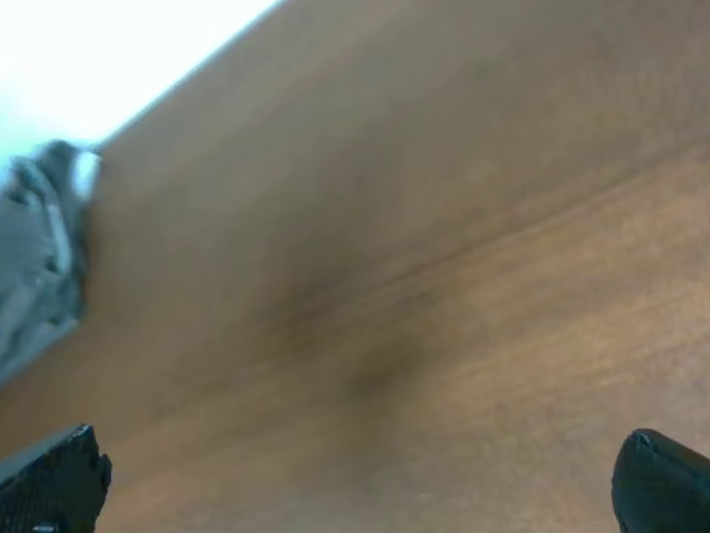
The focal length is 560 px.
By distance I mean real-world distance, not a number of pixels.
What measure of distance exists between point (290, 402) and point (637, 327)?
0.849 ft

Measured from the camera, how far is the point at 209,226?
22.82 inches

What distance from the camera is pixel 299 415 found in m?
0.435

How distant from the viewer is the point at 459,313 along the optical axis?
385 millimetres

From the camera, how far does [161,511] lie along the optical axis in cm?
48.6

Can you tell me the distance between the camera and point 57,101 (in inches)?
27.68

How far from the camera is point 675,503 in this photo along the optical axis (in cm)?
7.9

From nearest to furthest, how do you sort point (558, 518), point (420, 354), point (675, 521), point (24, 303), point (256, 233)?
point (675, 521) → point (558, 518) → point (420, 354) → point (256, 233) → point (24, 303)

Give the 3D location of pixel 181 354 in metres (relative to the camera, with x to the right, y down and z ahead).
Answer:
(-0.167, 0.085, 0.538)

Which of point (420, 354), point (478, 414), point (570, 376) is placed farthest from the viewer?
point (420, 354)

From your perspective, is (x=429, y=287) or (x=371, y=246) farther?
(x=371, y=246)

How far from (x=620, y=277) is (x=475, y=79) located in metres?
0.204

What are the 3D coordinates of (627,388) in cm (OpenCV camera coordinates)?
(15.4, 6.9, 31.2)

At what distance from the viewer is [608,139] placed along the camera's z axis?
365 millimetres

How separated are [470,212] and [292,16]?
0.358m

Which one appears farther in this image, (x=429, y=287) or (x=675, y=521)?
(x=429, y=287)

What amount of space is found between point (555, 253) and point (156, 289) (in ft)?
1.373

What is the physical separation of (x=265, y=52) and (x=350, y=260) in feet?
1.019

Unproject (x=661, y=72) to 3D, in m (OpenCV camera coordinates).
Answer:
(0.202, -0.128, 0.359)

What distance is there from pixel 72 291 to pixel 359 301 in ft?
1.339

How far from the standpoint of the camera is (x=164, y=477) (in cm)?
49.6

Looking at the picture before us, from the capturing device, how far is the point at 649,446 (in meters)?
0.087

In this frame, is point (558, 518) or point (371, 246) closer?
point (558, 518)
